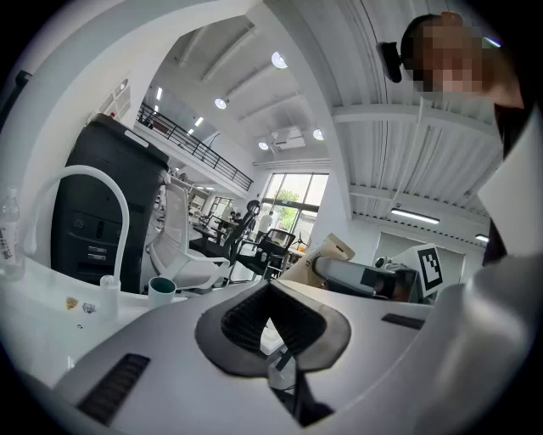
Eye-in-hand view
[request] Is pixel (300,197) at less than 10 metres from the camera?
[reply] yes
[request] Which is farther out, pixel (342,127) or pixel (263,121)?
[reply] pixel (263,121)
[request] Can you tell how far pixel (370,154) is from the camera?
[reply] 1.52 metres
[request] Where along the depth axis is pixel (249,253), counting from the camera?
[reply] 1.96 metres
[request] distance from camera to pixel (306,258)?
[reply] 0.16 metres
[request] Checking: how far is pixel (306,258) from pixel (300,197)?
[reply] 4.93 metres
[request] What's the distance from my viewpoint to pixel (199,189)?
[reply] 5.53 metres
